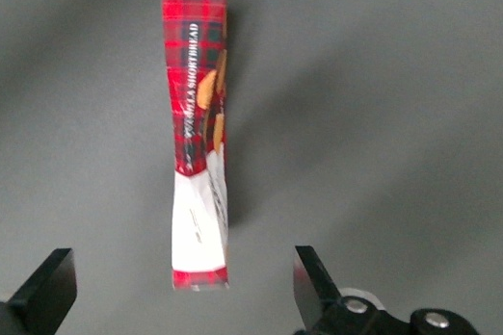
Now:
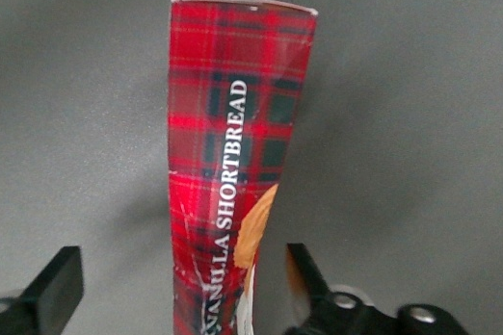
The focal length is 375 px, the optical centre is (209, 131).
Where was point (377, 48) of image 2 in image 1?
[289, 5]
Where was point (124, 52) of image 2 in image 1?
[134, 19]
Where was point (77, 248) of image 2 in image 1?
on the gripper
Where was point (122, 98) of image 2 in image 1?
[135, 48]
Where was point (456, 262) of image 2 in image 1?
[348, 136]
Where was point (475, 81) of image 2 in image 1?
[351, 22]
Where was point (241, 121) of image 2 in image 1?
[195, 41]
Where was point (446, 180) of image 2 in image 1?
[338, 85]
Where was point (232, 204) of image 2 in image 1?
[194, 78]
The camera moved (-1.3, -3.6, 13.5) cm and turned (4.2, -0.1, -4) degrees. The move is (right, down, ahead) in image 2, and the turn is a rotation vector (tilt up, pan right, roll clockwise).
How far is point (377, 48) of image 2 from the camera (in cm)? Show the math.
In image 1: (289, 5)
Lens distortion: small
Corrected for the turn = (289, 5) rotated by (-4.2, 0.1, 4) degrees = (295, 41)
Parallax in x = 295 - 377 = -82 px
Pixels from centre = 295 - 209 = 86 px
Depth = (focal length * move right - pixels from centre * move ahead) / parallax = (375 * (-1.3) - 86 * 13.5) / (-82) = (-487.5 - 1161) / (-82) = -1648.5 / (-82) = 20.1 cm
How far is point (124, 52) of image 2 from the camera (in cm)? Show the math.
In image 1: (134, 19)
Lens distortion: small
Corrected for the turn = (134, 19) rotated by (-4.2, 0.1, 4) degrees = (143, 44)
Parallax in x = 143 - 124 = 19 px
Pixels from centre = 143 - 209 = -66 px
Depth = (focal length * move right - pixels from centre * move ahead) / parallax = (375 * (-1.3) - (-66) * 13.5) / 19 = (-487.5 - (-891)) / 19 = 403.5 / 19 = 21.2 cm
